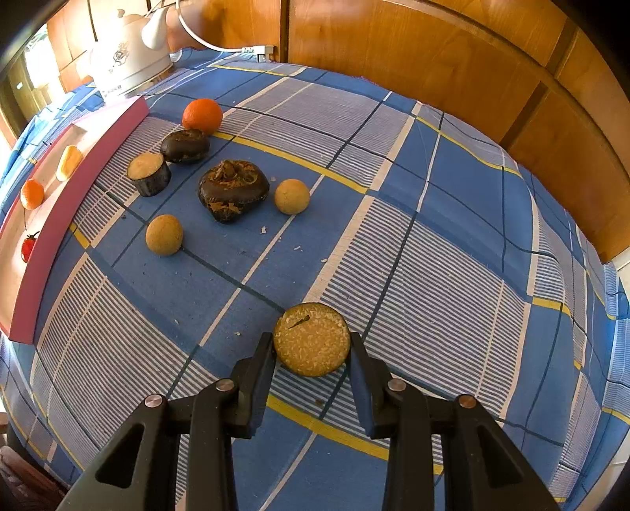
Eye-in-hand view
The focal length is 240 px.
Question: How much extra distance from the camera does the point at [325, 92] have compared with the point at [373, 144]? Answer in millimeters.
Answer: 35 mm

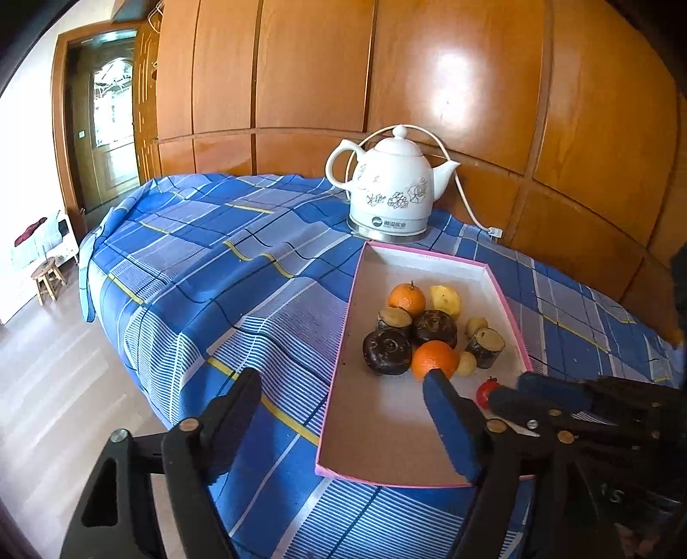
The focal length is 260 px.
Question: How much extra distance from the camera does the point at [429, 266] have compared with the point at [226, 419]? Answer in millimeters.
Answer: 291 mm

